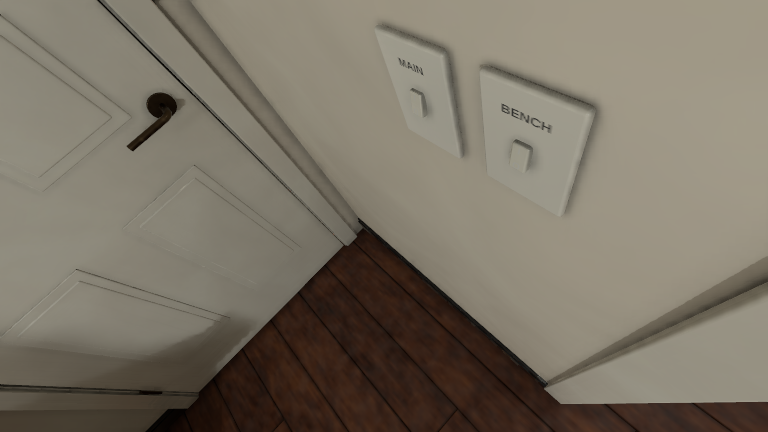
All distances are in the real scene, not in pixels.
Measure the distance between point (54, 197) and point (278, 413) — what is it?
1047 mm

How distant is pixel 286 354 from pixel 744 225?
4.982ft

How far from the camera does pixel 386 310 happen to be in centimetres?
140.7

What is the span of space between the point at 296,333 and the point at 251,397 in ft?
0.971

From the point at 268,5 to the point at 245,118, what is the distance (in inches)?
22.46

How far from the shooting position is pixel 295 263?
4.706 ft

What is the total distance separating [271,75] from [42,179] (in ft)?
1.727

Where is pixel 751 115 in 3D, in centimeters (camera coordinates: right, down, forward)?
(13.7, -3.7, 12.9)

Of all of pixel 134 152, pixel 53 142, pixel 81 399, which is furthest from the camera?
pixel 81 399

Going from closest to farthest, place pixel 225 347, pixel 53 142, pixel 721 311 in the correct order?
1. pixel 721 311
2. pixel 53 142
3. pixel 225 347

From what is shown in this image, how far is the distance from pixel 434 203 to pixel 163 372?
1301 mm

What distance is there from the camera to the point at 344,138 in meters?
0.628

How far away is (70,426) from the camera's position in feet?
3.675

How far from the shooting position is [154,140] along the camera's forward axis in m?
0.822

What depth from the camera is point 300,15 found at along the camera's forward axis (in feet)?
1.189

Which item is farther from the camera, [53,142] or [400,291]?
[400,291]

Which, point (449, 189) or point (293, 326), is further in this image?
point (293, 326)

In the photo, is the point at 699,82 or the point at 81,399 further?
the point at 81,399

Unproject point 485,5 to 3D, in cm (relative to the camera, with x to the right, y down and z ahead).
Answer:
(5.3, -10.9, 18.0)

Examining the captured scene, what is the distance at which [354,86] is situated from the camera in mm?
401

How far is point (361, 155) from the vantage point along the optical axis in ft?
2.066

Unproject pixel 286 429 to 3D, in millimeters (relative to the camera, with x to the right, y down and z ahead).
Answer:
(-368, 806, 1309)

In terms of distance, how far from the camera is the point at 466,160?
0.331 m
